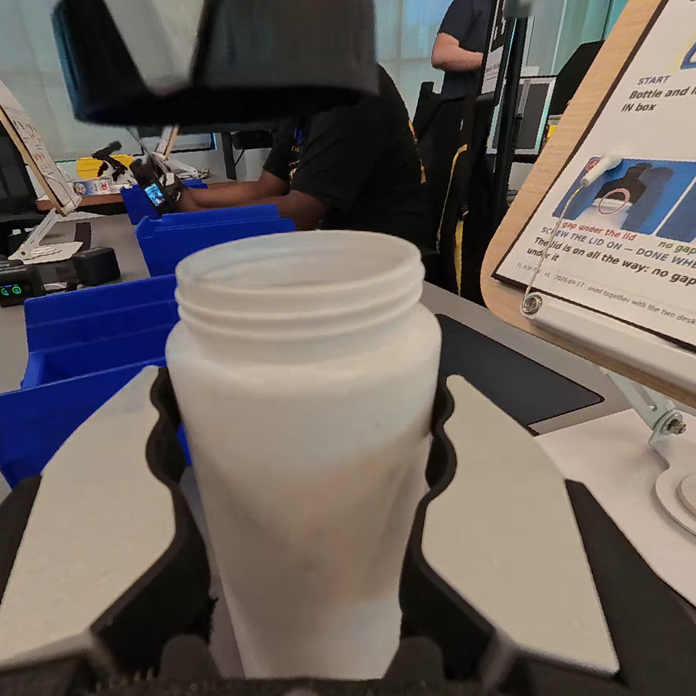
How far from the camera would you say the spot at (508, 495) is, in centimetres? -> approx. 8.4 centimetres
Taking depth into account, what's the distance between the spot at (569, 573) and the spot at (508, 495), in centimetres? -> approx. 1.7 centimetres
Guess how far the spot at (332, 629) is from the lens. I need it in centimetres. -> approx. 12.1 centimetres
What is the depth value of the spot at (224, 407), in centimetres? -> approx. 9.3 centimetres
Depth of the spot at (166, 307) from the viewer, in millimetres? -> approx. 476 millimetres
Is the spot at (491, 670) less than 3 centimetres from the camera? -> nope
